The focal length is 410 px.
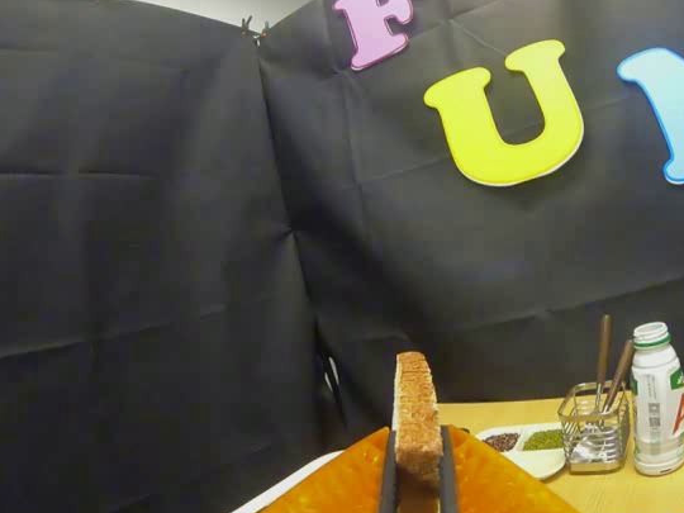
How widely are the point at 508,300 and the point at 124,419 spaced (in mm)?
822

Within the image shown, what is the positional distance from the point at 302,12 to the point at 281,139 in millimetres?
553

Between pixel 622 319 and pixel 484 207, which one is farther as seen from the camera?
pixel 484 207

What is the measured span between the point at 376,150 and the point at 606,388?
781 millimetres

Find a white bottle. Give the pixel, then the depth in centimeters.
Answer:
[660,403], 30.2 centimeters

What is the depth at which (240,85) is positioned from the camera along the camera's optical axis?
115.3 cm

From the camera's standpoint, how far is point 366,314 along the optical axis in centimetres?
101.2

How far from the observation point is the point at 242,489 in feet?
2.573

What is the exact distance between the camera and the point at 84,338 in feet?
2.251

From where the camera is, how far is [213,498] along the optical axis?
2.398ft

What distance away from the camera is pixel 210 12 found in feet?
5.476

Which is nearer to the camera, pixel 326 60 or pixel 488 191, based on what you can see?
pixel 488 191

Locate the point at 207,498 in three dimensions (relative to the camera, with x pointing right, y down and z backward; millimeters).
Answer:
(-322, 586, -722)

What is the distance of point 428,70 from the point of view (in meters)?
0.899

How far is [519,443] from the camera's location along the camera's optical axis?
50.5 centimetres

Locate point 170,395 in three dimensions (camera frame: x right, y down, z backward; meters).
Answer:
(-0.370, 0.323, -0.772)

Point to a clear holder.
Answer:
(593, 428)

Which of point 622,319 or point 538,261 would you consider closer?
point 622,319

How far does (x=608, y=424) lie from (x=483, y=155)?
2.107ft
